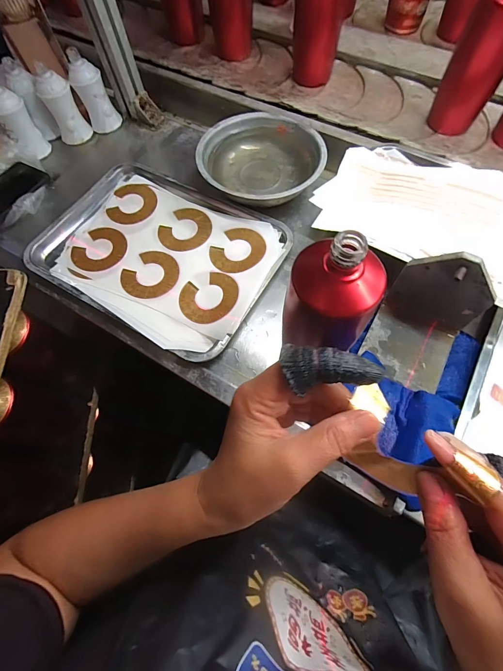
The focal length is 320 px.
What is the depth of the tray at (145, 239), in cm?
47.6
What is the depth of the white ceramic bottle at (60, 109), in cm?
57.1
